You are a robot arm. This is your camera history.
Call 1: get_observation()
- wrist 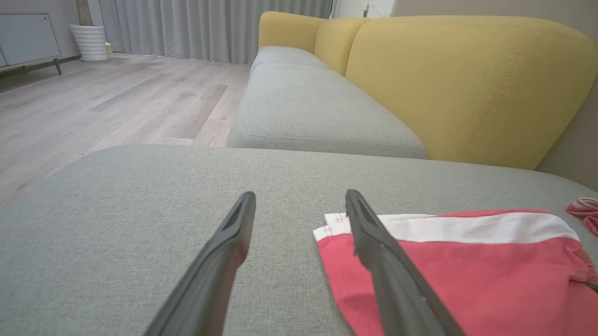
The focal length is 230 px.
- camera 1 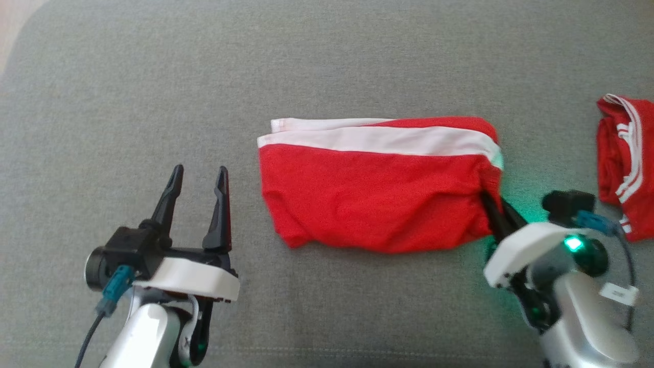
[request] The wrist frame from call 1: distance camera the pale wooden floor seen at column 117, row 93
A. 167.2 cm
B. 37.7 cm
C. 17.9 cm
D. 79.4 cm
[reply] A.
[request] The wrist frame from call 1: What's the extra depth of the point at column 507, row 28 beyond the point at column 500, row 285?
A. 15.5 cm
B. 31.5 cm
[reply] B.
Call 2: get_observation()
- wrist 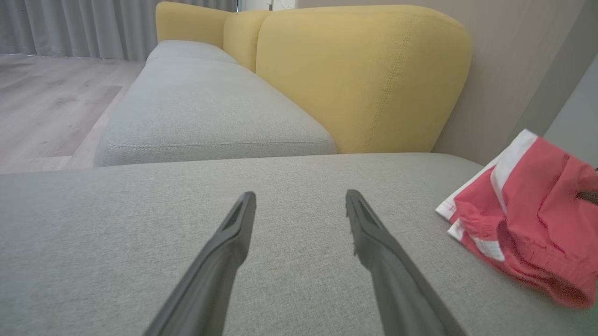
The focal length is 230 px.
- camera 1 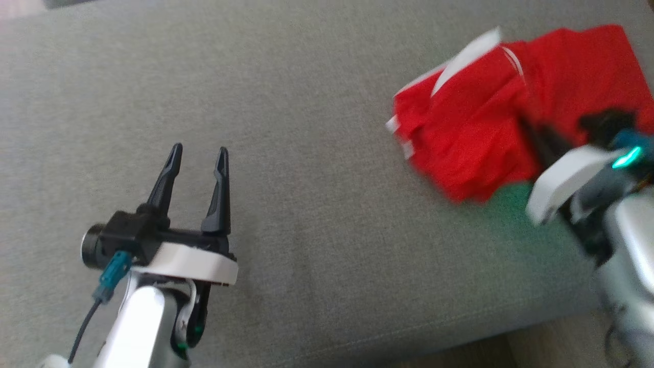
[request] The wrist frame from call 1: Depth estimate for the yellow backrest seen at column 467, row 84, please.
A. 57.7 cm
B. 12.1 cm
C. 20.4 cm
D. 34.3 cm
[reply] A.
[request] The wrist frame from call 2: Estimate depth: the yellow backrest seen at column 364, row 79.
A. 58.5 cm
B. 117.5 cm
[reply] A.
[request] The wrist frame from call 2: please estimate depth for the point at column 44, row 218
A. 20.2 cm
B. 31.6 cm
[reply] A.
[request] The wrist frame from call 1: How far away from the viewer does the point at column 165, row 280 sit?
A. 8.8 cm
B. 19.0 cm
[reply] B.
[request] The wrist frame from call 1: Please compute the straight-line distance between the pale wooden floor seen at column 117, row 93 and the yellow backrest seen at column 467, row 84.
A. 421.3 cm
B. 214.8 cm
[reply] B.
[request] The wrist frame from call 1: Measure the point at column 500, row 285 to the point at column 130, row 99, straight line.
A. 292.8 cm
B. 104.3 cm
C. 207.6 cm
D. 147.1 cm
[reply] C.
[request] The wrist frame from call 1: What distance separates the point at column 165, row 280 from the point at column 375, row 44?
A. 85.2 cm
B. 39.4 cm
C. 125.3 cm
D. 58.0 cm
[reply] C.
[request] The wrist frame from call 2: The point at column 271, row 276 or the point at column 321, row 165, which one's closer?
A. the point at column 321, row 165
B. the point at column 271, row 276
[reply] B.
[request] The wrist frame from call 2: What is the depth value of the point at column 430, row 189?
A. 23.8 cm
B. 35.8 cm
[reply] B.
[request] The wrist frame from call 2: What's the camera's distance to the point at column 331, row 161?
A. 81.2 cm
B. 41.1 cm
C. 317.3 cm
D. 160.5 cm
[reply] B.
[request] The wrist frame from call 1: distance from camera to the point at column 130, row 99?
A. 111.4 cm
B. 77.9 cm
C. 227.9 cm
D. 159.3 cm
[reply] D.
